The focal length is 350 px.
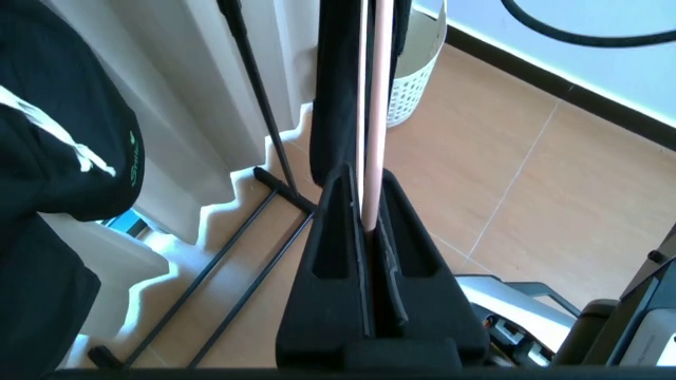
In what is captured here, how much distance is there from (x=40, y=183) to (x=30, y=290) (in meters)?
0.139

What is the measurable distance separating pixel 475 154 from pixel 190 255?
108.8 centimetres

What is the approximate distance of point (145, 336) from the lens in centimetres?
107.3

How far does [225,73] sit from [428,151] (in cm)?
76.6

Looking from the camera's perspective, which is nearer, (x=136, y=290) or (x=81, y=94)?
(x=81, y=94)

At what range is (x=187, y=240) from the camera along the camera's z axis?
43.78 inches

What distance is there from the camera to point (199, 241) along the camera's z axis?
1.203 metres

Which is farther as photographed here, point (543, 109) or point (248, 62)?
point (543, 109)

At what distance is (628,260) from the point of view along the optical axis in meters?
1.094

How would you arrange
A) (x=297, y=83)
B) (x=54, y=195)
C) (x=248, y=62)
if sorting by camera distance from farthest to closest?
(x=297, y=83)
(x=248, y=62)
(x=54, y=195)

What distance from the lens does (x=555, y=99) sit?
138.0cm

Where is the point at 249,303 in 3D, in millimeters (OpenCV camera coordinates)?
(-280, 370, 1105)

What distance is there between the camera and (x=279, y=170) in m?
1.308

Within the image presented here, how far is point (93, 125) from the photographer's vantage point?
0.521 meters

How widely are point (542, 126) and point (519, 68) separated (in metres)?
0.269

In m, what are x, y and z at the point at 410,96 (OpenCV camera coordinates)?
(0.258, -0.324, 1.210)

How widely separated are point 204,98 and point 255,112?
0.967ft

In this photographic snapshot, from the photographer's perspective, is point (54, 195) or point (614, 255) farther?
point (614, 255)

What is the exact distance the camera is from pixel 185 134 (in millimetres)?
890

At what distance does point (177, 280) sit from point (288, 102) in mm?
713

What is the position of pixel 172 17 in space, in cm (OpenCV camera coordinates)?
(-33.3, -34.8, 69.4)

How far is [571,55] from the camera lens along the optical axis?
1.261 metres

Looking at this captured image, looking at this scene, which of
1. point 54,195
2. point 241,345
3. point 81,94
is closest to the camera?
point 54,195
